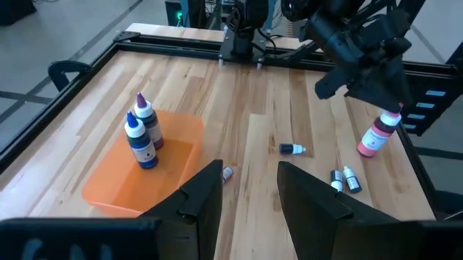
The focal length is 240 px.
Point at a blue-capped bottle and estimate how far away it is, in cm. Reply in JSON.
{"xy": [139, 138], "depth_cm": 36.0}
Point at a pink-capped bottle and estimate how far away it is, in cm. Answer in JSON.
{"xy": [380, 132], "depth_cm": 40.8}
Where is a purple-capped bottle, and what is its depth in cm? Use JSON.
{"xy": [145, 113], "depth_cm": 38.4}
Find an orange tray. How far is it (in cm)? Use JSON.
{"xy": [124, 188], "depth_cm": 39.1}
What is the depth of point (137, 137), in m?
0.358
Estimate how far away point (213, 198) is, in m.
0.075
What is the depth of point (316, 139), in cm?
48.4
